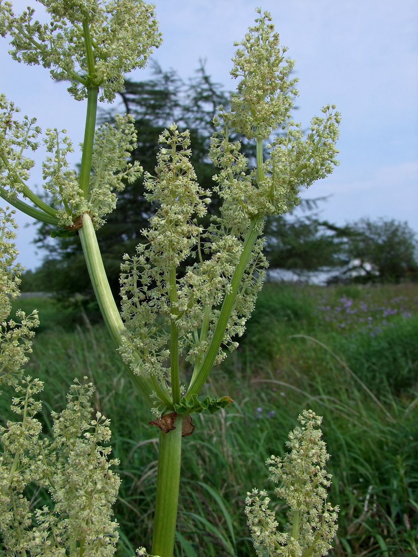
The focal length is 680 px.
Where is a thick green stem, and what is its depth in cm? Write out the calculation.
Position in the image: (107, 298)
Endpoints: (83, 215), (149, 405)
Size in the image = sqrt((149 - 83)^2 + (405 - 215)^2) = 201 px
Actual size: about 20.1 cm
Depth = focal length * actual size / size in the image = 680 * 20.1 / 201 = 68.0 cm
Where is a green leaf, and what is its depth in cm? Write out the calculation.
Position in the image: (201, 404)
Endpoints: (174, 407), (233, 402)
Size in the image = sqrt((233 - 174)^2 + (407 - 402)^2) = 59 px
Actual size: about 5.5 cm
Depth = focal length * actual size / size in the image = 680 * 5.5 / 59 = 63.4 cm
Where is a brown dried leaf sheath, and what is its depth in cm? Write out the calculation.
Position in the image: (170, 425)
Endpoints: (148, 421), (194, 427)
Size in the image = sqrt((194 - 148)^2 + (427 - 421)^2) = 46 px
Actual size: about 4.4 cm
Depth = focal length * actual size / size in the image = 680 * 4.4 / 46 = 65.0 cm
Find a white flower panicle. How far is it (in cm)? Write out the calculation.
Position in the image: (198, 281)
Endpoints: (168, 378), (186, 131)
Size in the image = sqrt((186 - 168)^2 + (378 - 131)^2) = 248 px
Actual size: about 22.2 cm
Depth = focal length * actual size / size in the image = 680 * 22.2 / 248 = 60.9 cm
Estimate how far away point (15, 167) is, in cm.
65.8
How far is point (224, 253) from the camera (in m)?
0.600
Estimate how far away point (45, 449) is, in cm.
63.8
